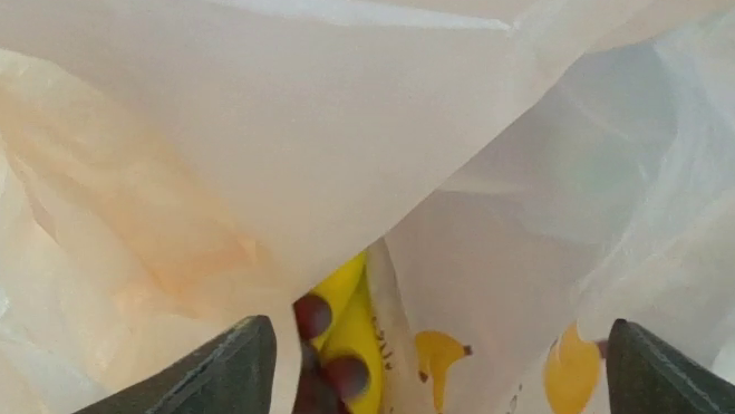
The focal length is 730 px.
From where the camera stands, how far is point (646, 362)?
0.383 ft

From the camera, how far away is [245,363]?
128 mm

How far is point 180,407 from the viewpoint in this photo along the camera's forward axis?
0.098 metres

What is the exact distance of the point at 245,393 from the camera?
0.420ft

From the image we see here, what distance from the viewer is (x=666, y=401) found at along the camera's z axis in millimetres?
105

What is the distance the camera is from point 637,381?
121 mm
